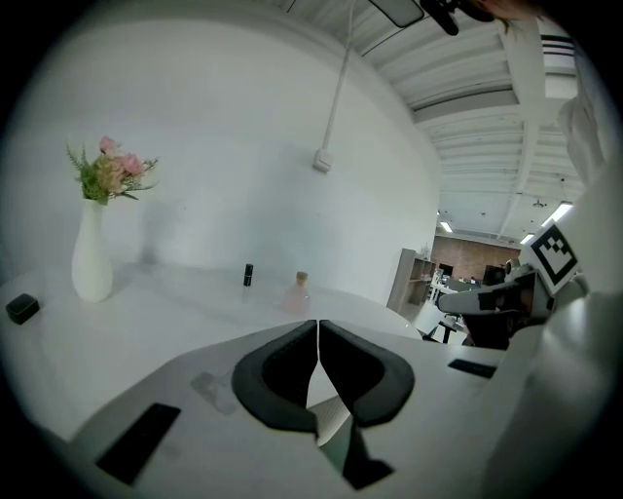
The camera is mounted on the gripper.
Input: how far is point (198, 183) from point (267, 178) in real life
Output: Approximately 0.266 m.
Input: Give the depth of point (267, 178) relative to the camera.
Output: Approximately 0.551 m.
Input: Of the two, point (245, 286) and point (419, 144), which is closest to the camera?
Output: Point (245, 286).
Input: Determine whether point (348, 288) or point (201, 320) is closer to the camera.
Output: Point (201, 320).
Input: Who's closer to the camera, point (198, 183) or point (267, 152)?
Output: Point (198, 183).
